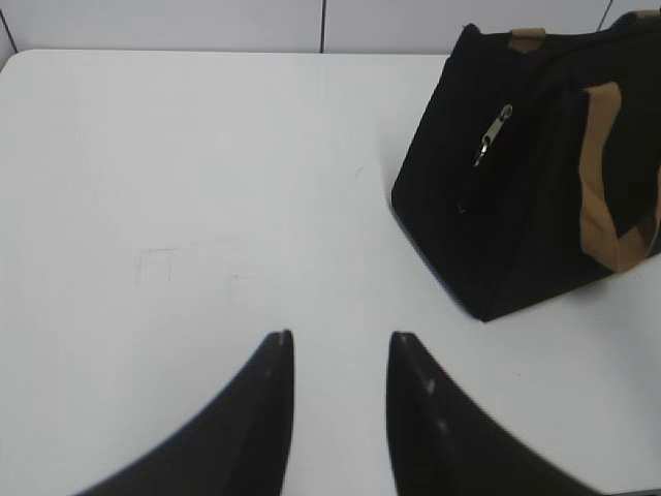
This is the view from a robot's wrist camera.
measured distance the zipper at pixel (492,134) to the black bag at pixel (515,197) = 2 in.
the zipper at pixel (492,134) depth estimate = 14 in.
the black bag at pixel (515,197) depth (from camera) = 14 in.
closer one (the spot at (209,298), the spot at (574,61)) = The spot at (574,61).
